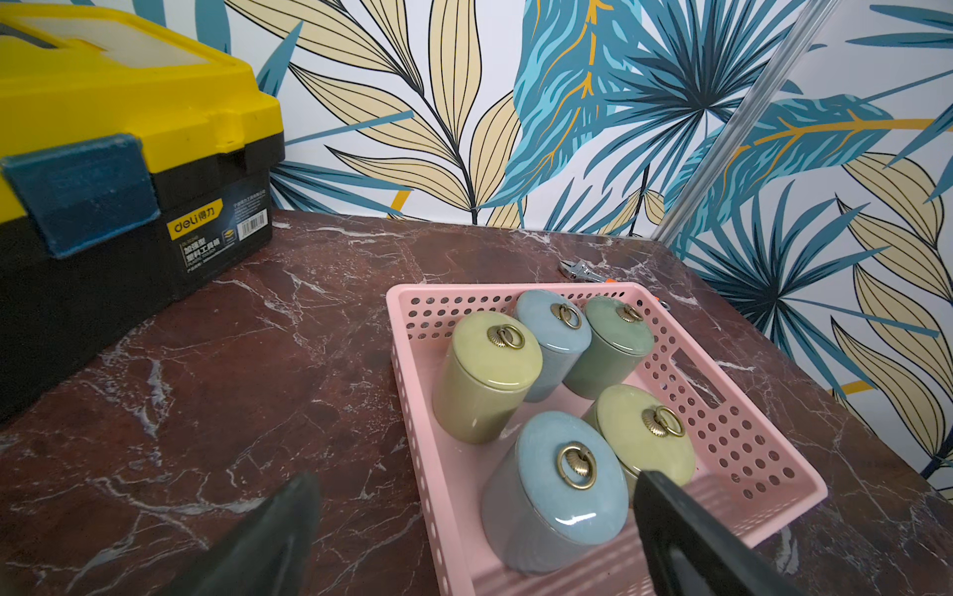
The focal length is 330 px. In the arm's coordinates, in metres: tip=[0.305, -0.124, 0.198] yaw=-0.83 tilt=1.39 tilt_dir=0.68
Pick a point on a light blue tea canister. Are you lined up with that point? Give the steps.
Light blue tea canister: at (554, 507)
Where the gripper would land if it went straight down: below the image
Gap right in the image: about 0.080 m
Gap up in the image: about 0.039 m
Image right, in the arm's axes = (cos(yaw), sin(yaw)) = (cos(-0.83), sin(-0.83)) = (0.675, -0.738)
Image up, in the arm's axes = (-sin(yaw), cos(yaw)) = (0.738, 0.675)
Move = gap right * image right + gap up * image up = 0.080 * (0.675, -0.738) + 0.039 * (0.738, 0.675) = (0.083, -0.033) m
New position = tip + move = (0.305, -0.124) + (0.083, -0.033) = (0.388, -0.157) m
Length of the move = sqrt(0.083^2 + (-0.033)^2) = 0.089 m
Lined up (within 0.02 m)? 0.089 >= 0.02, so no
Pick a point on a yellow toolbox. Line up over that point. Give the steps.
Yellow toolbox: at (144, 137)
Where the gripper would land if it went straight down: below the image
Gap right in the image: about -0.222 m
Gap up in the image: about 0.193 m
Image right, in the arm's axes = (cos(yaw), sin(yaw)) = (cos(-0.83), sin(-0.83)) = (0.675, -0.738)
Image up, in the arm's axes = (-sin(yaw), cos(yaw)) = (0.738, 0.675)
Move = gap right * image right + gap up * image up = -0.222 * (0.675, -0.738) + 0.193 * (0.738, 0.675) = (-0.007, 0.294) m
New position = tip + move = (0.305, -0.124) + (-0.007, 0.294) = (0.298, 0.170) m
Length of the move = sqrt((-0.007)^2 + 0.294^2) = 0.294 m
Already lined up (within 0.02 m)? 0.294 >= 0.02, so no
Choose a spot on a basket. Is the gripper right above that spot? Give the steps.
Basket: at (756, 483)
Where the gripper would land if it went straight down: below the image
Gap right in the image: about 0.336 m
Gap up in the image: about 0.106 m
Image right, in the arm's axes = (cos(yaw), sin(yaw)) = (cos(-0.83), sin(-0.83)) = (0.675, -0.738)
Image up, in the arm's axes = (-sin(yaw), cos(yaw)) = (0.738, 0.675)
Move = gap right * image right + gap up * image up = 0.336 * (0.675, -0.738) + 0.106 * (0.738, 0.675) = (0.305, -0.176) m
New position = tip + move = (0.305, -0.124) + (0.305, -0.176) = (0.610, -0.300) m
Length of the move = sqrt(0.305^2 + (-0.176)^2) = 0.352 m
Lined up (within 0.02 m)? 0.352 >= 0.02, so no
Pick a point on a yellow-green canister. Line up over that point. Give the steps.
Yellow-green canister: at (491, 369)
Where the gripper would land if it went straight down: below the image
Gap right in the image: about 0.044 m
Gap up in the image: about 0.127 m
Image right, in the arm's axes = (cos(yaw), sin(yaw)) = (cos(-0.83), sin(-0.83)) = (0.675, -0.738)
Image up, in the arm's axes = (-sin(yaw), cos(yaw)) = (0.738, 0.675)
Move = gap right * image right + gap up * image up = 0.044 * (0.675, -0.738) + 0.127 * (0.738, 0.675) = (0.123, 0.053) m
New position = tip + move = (0.305, -0.124) + (0.123, 0.053) = (0.428, -0.071) m
Length of the move = sqrt(0.123^2 + 0.053^2) = 0.134 m
Already lined up (within 0.02 m)? 0.134 >= 0.02, so no
